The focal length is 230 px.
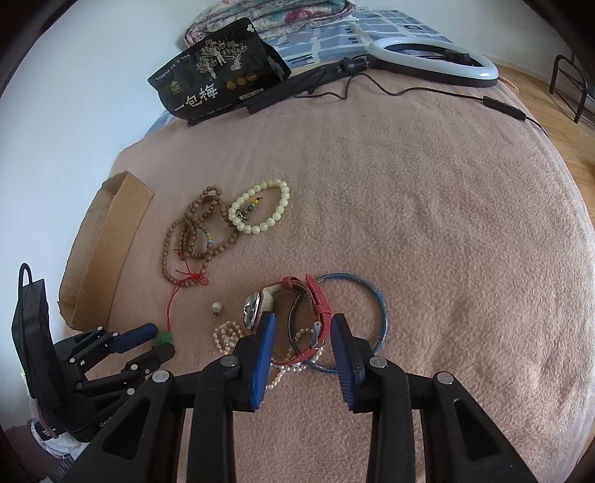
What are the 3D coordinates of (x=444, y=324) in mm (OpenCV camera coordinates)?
(98, 45, 128)

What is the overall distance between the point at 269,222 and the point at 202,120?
337 millimetres

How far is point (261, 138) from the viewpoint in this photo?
10.48 inches

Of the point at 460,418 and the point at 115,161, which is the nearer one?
the point at 460,418

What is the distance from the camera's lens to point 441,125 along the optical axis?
186mm

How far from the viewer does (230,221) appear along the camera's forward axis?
211 millimetres

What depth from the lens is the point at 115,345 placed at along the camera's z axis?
0.16 meters

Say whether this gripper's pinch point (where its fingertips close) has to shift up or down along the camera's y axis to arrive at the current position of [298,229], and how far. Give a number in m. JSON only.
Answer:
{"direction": "up", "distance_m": 0.060}

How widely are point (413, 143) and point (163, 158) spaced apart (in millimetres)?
426

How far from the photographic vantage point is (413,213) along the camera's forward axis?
0.536 ft

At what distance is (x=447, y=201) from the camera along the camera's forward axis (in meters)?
0.16

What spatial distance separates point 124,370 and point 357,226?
0.23m

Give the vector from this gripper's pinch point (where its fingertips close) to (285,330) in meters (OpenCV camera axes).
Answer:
(-0.011, 0.017, 0.034)

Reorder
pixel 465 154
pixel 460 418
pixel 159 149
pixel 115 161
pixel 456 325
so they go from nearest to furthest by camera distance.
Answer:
pixel 460 418, pixel 456 325, pixel 465 154, pixel 159 149, pixel 115 161

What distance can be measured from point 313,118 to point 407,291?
0.23 metres

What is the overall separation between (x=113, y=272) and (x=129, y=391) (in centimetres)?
21.7

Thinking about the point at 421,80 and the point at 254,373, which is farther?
the point at 421,80

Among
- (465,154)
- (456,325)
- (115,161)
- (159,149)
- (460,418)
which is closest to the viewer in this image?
(460,418)

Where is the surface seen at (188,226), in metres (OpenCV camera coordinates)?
(-0.123, -0.036, 0.232)

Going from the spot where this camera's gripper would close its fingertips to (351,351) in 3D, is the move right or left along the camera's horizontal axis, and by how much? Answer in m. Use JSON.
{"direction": "right", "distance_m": 0.020}

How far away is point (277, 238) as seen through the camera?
196 millimetres

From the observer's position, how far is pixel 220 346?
0.17m

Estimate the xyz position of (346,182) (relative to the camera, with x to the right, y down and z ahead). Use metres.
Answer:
(0.042, -0.068, 0.194)

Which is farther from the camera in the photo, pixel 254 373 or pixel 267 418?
pixel 267 418

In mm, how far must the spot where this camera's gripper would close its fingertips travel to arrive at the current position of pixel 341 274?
51

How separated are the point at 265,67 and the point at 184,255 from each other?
0.29 meters

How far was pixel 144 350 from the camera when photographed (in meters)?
0.20
